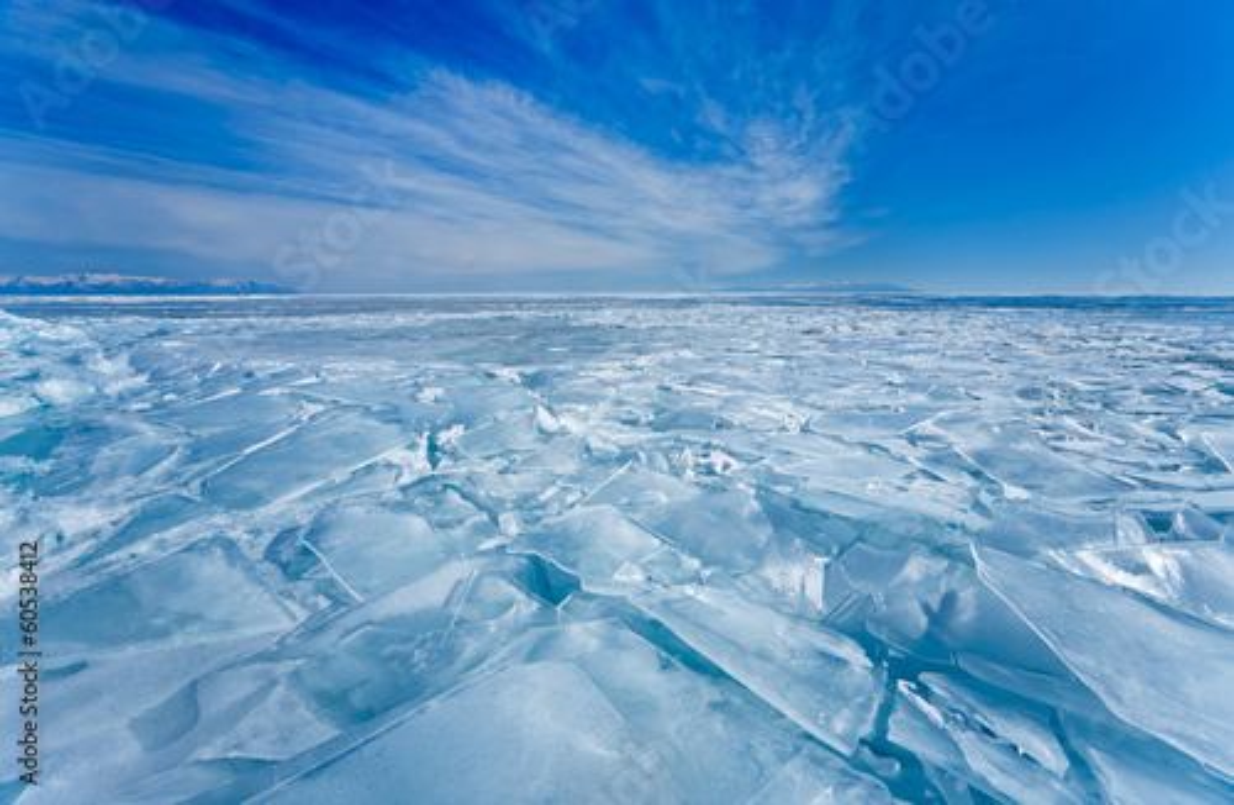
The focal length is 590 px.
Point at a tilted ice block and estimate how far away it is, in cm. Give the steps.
Location: (169, 603)
Endpoints: (50, 623), (265, 586)
Apparent span = √((265 - 50)² + (623 - 586)²) = 218 px
True span ≈ 90.0 cm
Depth = focal length × true span / apparent span = 590 × 90.0 / 218 = 243.6 cm
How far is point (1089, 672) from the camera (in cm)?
197.2
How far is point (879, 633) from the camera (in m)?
2.307
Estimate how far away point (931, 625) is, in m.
2.293
